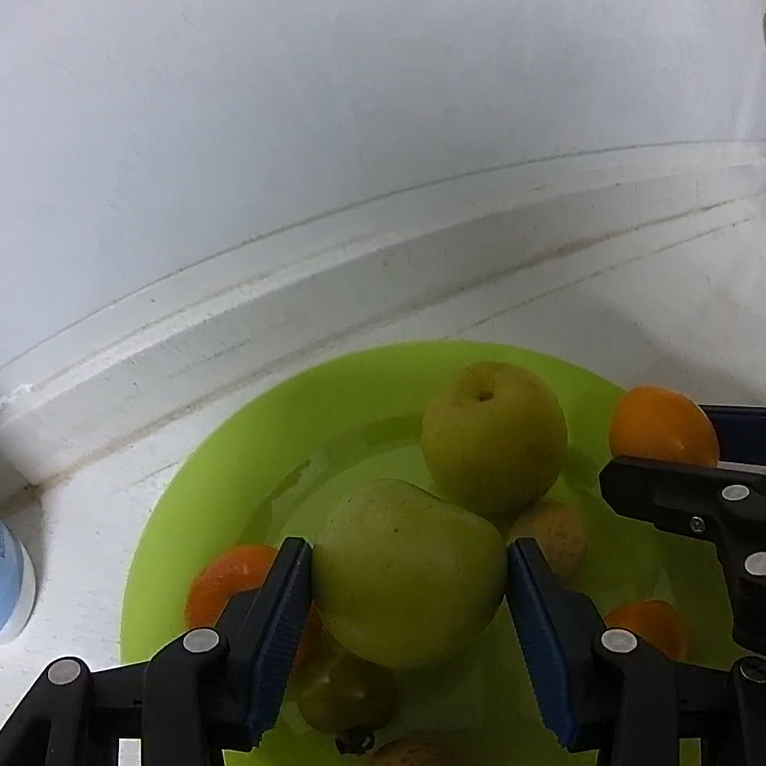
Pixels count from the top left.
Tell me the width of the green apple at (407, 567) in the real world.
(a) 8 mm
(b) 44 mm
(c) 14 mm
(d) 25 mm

b

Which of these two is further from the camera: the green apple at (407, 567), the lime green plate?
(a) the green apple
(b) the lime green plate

b

